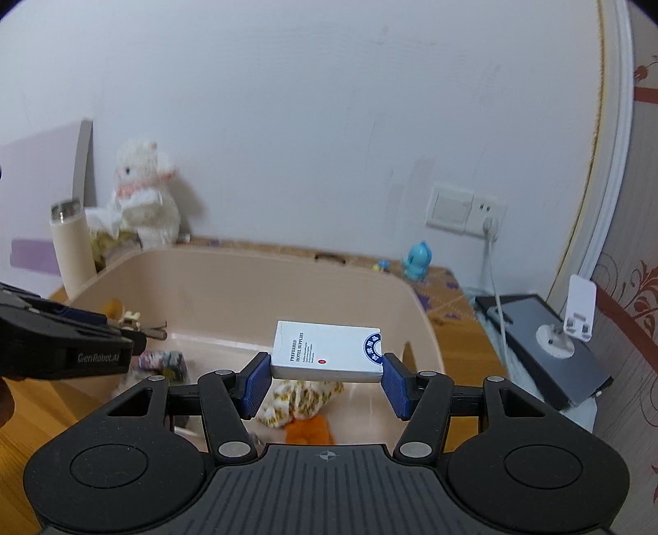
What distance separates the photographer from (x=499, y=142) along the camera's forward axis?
19.47 inches

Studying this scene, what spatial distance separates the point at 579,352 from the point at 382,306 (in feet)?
1.636

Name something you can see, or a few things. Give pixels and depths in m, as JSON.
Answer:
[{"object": "white box", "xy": [328, 351], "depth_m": 0.143}]

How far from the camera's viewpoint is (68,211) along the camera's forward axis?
0.322 meters

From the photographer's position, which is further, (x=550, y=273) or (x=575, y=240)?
(x=550, y=273)

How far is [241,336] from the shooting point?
0.341 meters

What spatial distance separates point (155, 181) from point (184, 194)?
0.103 m

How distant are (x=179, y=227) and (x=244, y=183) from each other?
163mm

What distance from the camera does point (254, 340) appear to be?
343 mm

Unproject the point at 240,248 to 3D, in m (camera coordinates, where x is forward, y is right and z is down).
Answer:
(0.599, -0.173, -0.080)

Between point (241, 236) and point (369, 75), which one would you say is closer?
point (369, 75)

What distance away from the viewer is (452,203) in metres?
0.565

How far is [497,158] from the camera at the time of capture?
0.512 meters

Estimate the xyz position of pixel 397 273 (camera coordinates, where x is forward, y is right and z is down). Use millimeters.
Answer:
(581, 136, -30)

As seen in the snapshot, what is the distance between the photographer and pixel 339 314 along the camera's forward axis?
322 millimetres

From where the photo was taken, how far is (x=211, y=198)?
59.2cm

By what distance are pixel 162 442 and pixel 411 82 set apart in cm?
60.6

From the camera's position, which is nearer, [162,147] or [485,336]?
[485,336]
